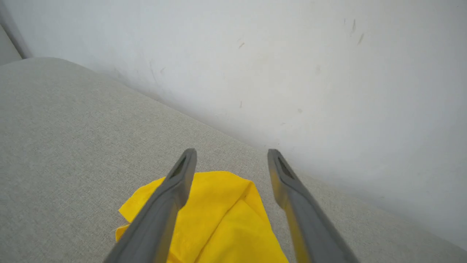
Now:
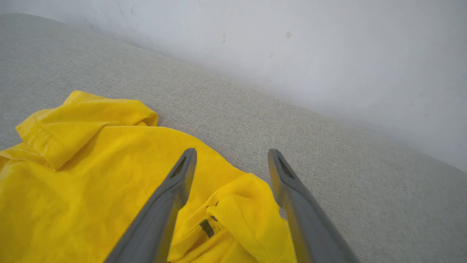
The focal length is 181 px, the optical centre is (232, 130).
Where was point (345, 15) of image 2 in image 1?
[352, 102]
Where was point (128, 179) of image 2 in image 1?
hidden
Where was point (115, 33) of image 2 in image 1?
[141, 86]
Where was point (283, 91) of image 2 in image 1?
[291, 155]
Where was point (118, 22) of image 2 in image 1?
[146, 78]
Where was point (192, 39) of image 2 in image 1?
[212, 101]
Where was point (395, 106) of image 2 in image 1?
[398, 181]
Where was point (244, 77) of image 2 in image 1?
[255, 139]
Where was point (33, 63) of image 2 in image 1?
[65, 112]
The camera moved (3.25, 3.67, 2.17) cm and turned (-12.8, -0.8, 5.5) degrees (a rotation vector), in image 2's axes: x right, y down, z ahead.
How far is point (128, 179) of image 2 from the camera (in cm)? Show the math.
Match in image 1: hidden, so can't triangulate
Estimated depth ≈ 17.7 cm
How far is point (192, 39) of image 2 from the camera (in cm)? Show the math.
Match in image 1: (212, 101)
Lens distortion: small
Corrected for the turn = (212, 101) rotated by (12.8, 0.8, -5.5) degrees = (209, 60)
Disparity in y = 60 − 39 = 21 px
Pixels from centre = 60 − 130 = -70 px
Depth = (focal length × move down − pixels from centre × move ahead) ÷ disparity = (181 × 3.67 − (-70) × 2.17) ÷ 21 = (664.27 − (-151.9)) ÷ 21 = 816.17 ÷ 21 = 38.9 cm
